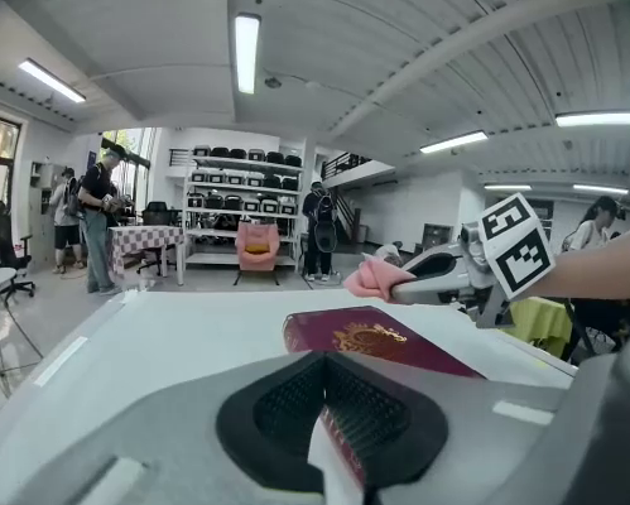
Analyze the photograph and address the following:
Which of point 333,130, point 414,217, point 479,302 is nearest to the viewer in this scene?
point 479,302

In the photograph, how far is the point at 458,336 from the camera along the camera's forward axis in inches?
12.09

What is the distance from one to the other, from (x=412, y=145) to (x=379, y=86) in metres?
1.92

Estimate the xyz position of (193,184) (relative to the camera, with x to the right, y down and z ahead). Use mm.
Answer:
(-1982, -1109, 2761)

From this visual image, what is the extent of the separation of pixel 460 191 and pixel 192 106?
5.95m

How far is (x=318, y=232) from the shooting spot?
298.4cm

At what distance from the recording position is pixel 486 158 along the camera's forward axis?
3038 millimetres

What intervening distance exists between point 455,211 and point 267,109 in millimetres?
4674

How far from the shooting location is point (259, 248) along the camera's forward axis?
2.93 meters

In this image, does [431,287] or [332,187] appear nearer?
[431,287]

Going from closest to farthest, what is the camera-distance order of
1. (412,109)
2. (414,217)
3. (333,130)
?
(412,109)
(333,130)
(414,217)

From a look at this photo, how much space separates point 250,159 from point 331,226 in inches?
71.30

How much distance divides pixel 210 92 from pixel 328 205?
270.2 cm

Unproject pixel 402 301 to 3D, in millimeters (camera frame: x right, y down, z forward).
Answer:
(117, 66, 238)

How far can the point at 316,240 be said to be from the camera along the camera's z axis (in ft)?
9.76

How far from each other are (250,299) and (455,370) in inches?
15.32

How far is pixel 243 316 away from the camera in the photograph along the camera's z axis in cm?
34.0

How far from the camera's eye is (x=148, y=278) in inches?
92.58

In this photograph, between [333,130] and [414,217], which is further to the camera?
[414,217]

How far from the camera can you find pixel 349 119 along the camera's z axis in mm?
2941

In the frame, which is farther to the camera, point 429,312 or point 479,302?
point 429,312

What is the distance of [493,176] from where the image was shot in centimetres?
361.1

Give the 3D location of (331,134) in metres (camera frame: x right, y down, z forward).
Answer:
(0.327, -2.470, 3.622)
